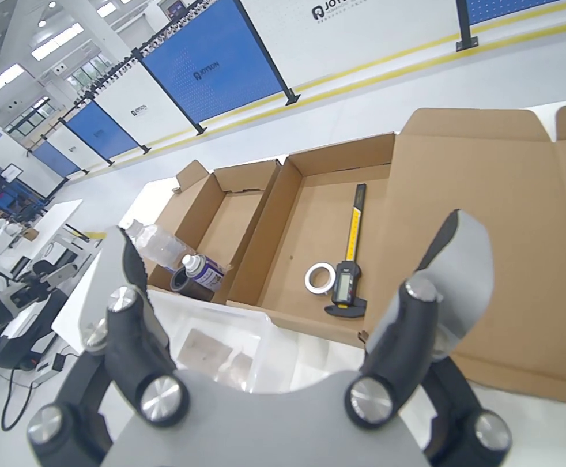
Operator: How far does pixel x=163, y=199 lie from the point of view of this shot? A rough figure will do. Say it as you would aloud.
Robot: ninety-two centimetres
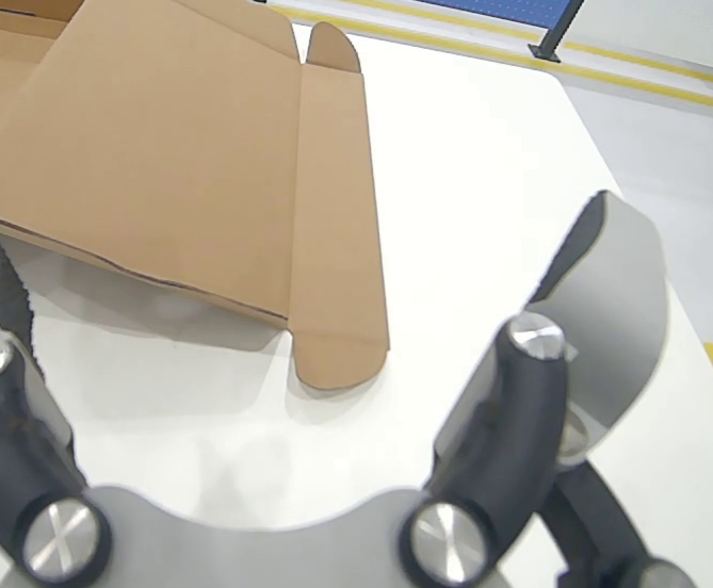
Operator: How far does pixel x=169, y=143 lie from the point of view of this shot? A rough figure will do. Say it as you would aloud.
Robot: thirty-three centimetres
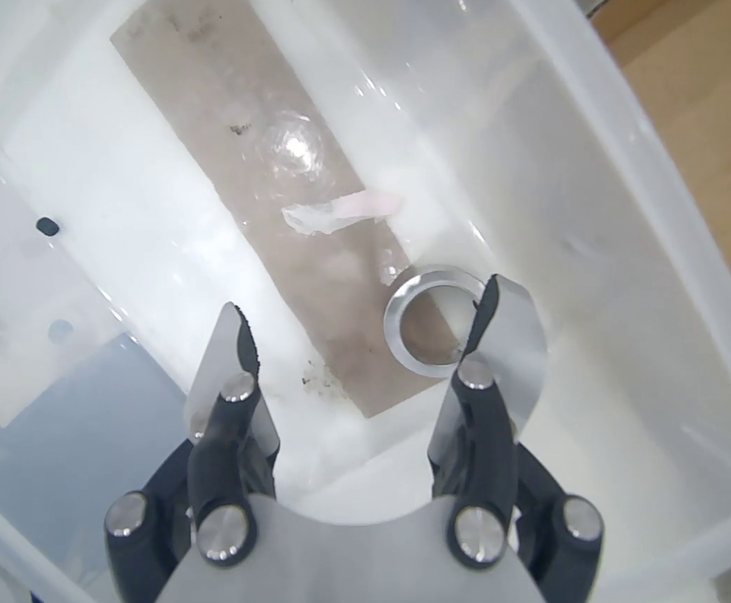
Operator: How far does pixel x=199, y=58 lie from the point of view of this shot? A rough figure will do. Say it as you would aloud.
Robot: thirteen centimetres
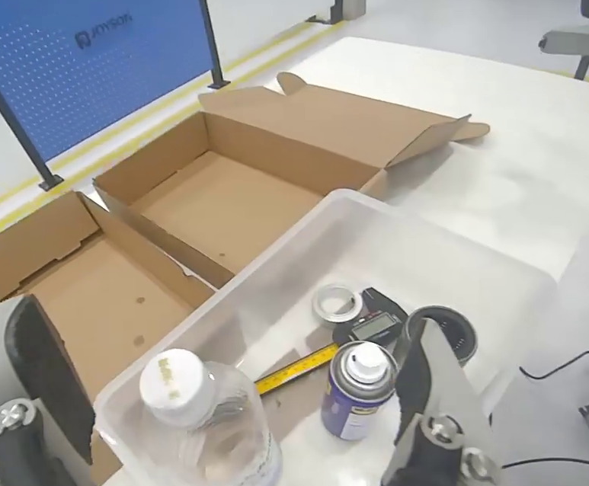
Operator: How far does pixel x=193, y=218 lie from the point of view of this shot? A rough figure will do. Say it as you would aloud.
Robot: fifty centimetres
